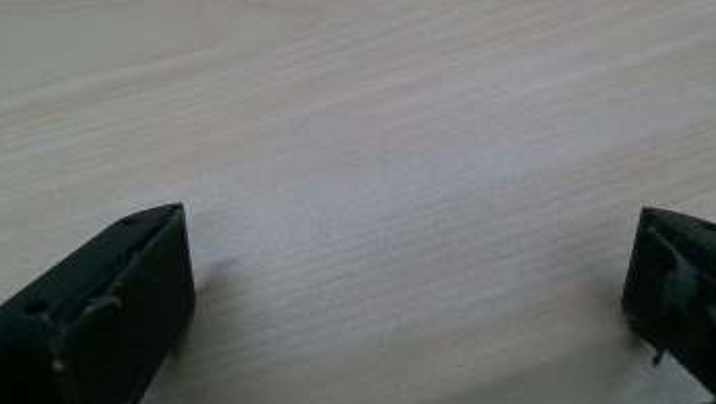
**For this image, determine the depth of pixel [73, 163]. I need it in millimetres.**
~118 millimetres.

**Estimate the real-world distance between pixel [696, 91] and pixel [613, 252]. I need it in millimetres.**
~58 millimetres.

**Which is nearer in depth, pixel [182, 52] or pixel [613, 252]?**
Pixel [613, 252].

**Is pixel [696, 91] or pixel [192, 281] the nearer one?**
Pixel [192, 281].

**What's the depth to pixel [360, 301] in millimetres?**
~100 millimetres.

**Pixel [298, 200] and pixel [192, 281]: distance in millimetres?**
~30 millimetres.

